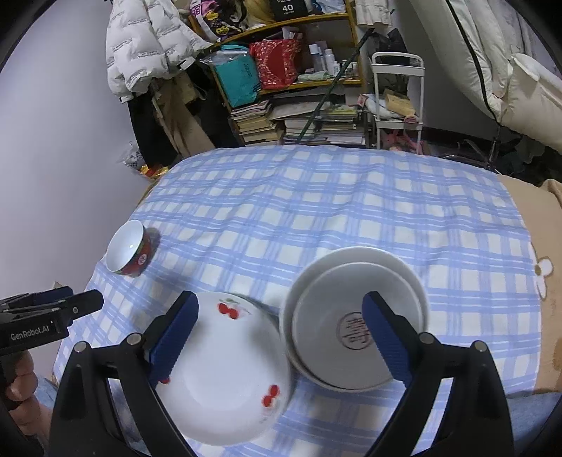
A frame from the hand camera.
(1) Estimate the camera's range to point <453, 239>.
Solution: Estimated at 21.9 cm.
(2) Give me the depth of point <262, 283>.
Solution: Approximately 26.9 cm.
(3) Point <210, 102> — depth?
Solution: It's roughly 99.8 cm from the lens.
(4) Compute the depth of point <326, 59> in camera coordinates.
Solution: 74.3 cm from the camera.
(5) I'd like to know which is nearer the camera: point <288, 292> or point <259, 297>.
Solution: Point <288, 292>.
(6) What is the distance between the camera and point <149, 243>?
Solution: Somewhere near 33.8 cm.
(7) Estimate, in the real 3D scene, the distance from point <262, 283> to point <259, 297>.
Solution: Around 1.9 cm, point to point.
